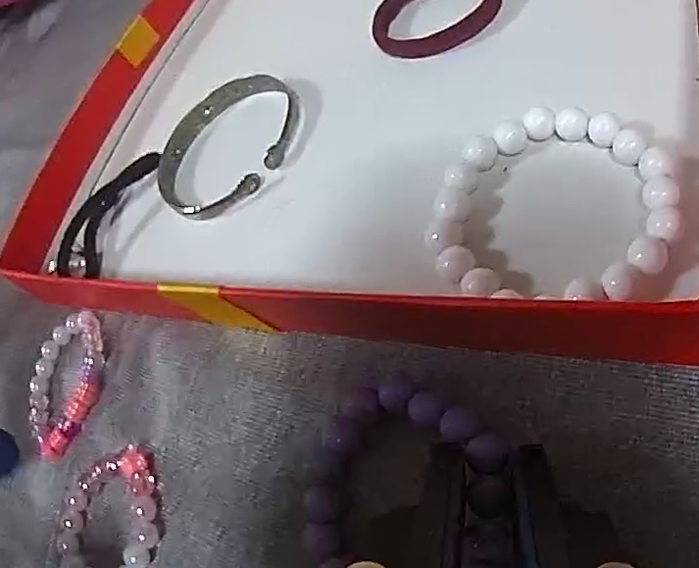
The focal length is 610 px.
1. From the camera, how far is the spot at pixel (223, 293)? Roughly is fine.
0.15 meters
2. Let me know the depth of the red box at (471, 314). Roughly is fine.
0.12 meters
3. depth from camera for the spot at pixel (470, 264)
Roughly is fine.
0.15 meters
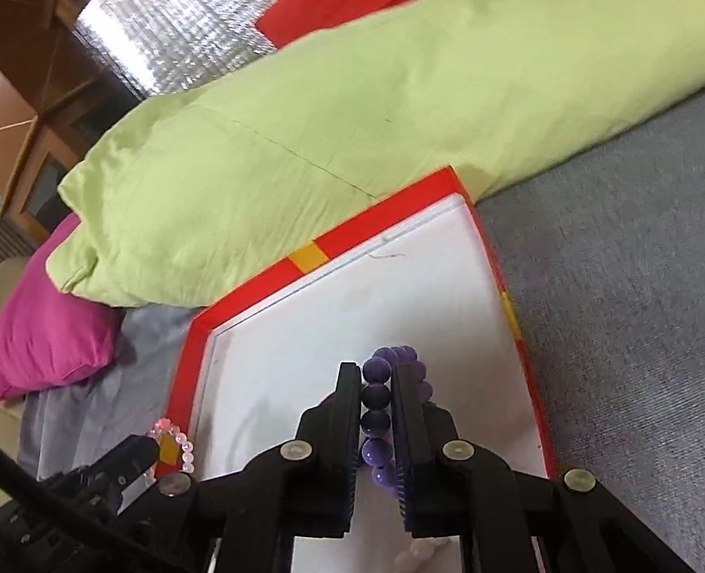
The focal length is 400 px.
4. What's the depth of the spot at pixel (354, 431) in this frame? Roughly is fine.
0.09 meters
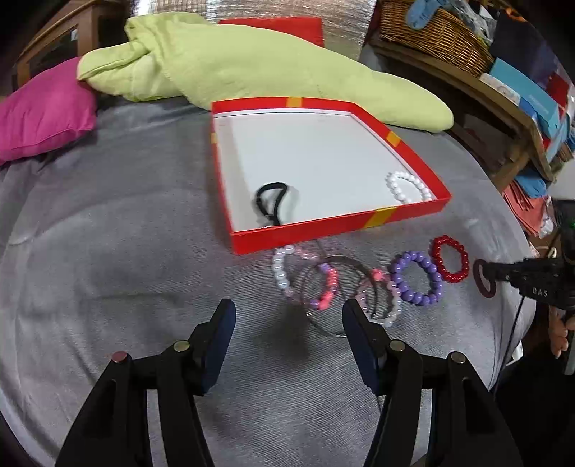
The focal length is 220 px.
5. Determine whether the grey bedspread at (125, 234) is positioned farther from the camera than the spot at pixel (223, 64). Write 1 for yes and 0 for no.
0
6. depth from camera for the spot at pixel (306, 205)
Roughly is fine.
0.21 meters
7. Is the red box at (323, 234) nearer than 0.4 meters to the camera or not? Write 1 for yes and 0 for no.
1
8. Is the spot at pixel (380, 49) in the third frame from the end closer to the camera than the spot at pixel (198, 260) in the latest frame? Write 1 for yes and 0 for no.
0
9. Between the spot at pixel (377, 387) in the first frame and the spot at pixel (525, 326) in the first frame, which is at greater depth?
the spot at pixel (377, 387) in the first frame
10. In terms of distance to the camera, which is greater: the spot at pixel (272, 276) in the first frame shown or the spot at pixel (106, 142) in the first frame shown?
the spot at pixel (106, 142) in the first frame shown
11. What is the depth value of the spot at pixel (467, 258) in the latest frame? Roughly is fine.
0.20 meters
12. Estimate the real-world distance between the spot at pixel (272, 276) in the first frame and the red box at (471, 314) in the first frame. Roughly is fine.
0.08 meters
